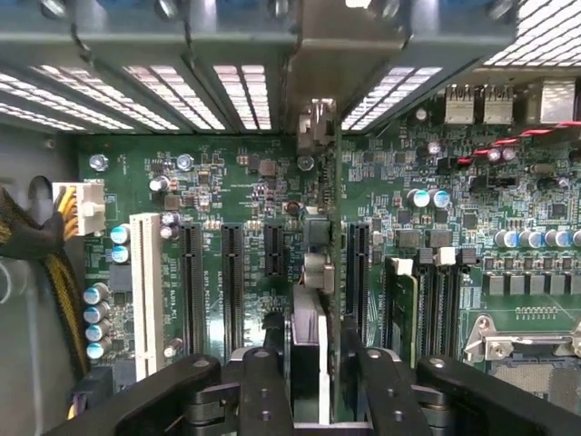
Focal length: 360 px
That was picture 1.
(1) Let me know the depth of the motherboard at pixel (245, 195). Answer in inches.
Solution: Approx. 6.9 inches
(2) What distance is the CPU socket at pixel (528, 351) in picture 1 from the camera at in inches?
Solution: Approx. 7.2 inches
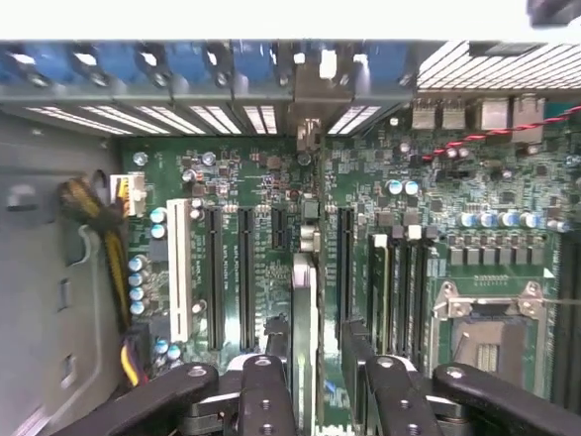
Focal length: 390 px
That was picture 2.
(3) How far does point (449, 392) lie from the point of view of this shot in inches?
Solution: Approx. 3.7 inches
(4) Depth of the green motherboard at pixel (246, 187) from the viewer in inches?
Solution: Approx. 9.5 inches
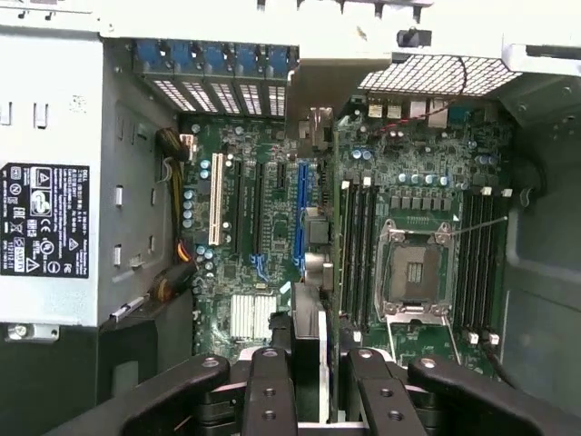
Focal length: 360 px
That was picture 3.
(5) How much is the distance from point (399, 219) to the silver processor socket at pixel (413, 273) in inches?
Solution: Approx. 2.2 inches
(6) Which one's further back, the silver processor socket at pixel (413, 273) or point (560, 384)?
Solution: The silver processor socket at pixel (413, 273)
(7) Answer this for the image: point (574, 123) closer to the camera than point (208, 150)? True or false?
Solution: True
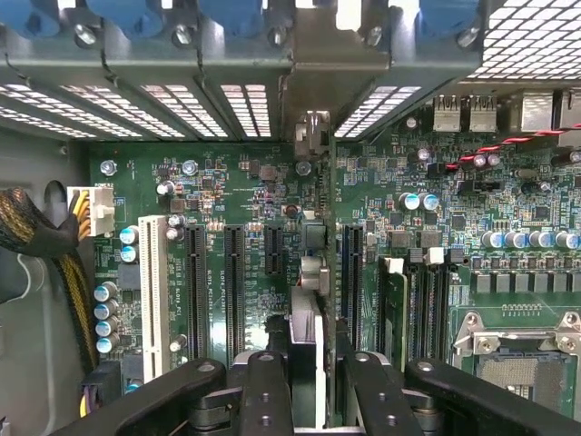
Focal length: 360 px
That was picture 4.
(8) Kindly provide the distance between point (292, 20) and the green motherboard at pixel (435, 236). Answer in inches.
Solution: Approx. 5.6 inches
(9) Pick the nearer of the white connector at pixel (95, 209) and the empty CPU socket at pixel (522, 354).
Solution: The white connector
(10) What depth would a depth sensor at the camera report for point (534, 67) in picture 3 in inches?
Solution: Approx. 8.4 inches
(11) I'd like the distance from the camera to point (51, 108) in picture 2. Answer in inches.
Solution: Approx. 5.7 inches
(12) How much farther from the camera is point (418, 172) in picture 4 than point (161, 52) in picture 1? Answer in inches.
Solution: 4.5 inches
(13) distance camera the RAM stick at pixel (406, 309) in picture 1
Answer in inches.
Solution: Approx. 6.2 inches
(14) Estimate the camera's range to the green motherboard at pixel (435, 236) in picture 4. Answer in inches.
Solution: Approx. 7.3 inches
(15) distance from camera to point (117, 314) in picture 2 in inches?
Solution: Approx. 9.5 inches
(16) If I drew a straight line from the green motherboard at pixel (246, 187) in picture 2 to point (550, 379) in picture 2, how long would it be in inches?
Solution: Approx. 9.3 inches
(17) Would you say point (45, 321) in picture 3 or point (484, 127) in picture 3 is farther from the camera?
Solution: Point (484, 127) in picture 3
